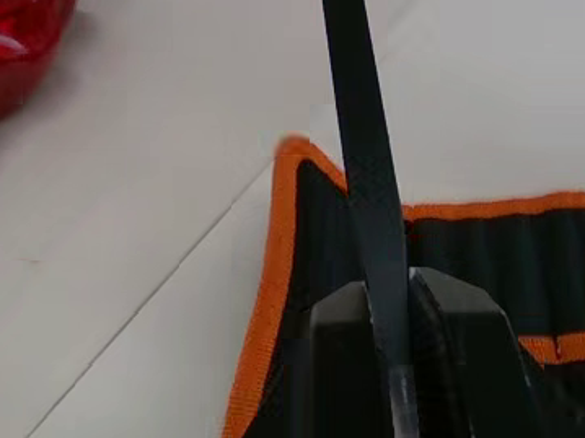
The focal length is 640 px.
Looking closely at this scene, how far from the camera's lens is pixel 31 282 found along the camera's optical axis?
0.916 feet

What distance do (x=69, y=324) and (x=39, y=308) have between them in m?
0.018

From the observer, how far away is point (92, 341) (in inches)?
9.97

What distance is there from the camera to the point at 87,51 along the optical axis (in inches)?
15.33

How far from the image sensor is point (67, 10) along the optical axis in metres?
0.361

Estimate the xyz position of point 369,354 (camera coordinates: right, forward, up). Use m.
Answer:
(0.008, 0.069, -0.015)

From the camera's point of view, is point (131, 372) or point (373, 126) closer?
point (373, 126)

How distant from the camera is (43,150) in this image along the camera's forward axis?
1.100 ft

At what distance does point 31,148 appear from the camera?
33.8 cm

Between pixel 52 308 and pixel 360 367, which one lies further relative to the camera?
pixel 52 308

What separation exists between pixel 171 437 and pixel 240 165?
128 millimetres

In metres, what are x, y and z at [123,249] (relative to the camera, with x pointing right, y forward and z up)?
(-0.072, 0.281, -0.013)

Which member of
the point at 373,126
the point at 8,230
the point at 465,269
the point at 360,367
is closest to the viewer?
the point at 360,367

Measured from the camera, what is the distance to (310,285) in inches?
8.84

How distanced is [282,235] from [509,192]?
96 millimetres

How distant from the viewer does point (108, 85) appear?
1.186 feet

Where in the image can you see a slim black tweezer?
(360, 137)

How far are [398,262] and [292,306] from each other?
0.425ft
